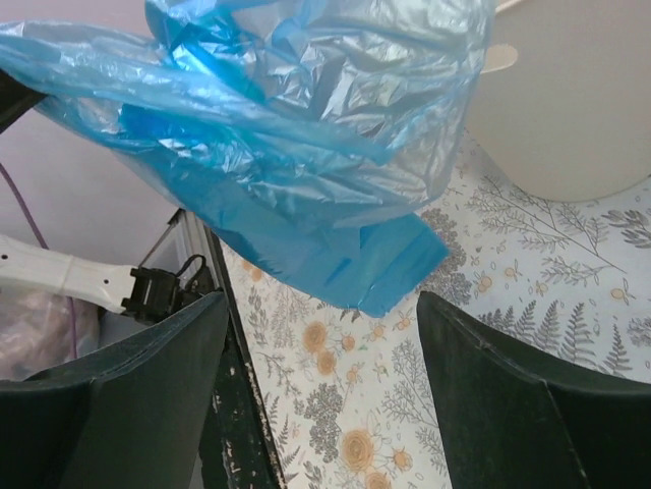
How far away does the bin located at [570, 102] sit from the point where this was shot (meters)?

0.247 m

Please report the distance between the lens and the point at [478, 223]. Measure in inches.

16.8 in

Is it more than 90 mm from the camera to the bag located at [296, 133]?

Yes

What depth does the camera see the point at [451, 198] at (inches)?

18.1 in

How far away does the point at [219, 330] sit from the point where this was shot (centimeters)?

14.0 cm

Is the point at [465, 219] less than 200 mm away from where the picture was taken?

No

